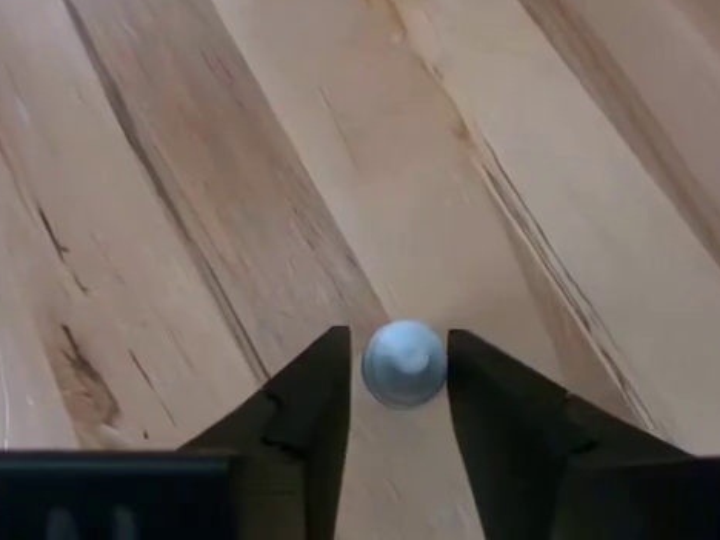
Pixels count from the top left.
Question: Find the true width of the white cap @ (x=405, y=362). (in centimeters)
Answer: 1.6 cm

